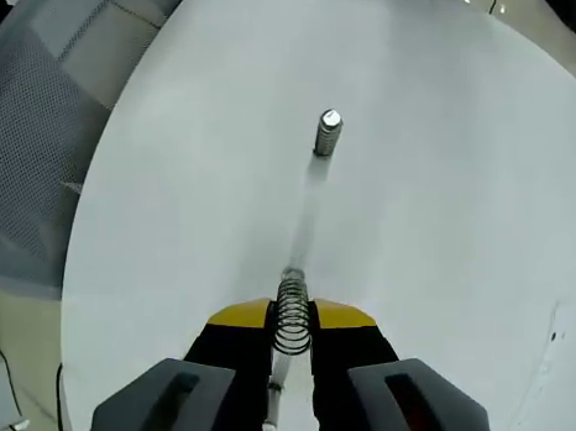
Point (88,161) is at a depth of 25.2 cm.
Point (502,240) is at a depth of 19.5 cm.
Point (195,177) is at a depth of 20.8 cm.
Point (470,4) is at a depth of 24.2 cm.
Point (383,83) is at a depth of 21.8 cm.
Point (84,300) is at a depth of 19.3 cm.
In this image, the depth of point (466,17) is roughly 23.7 cm.
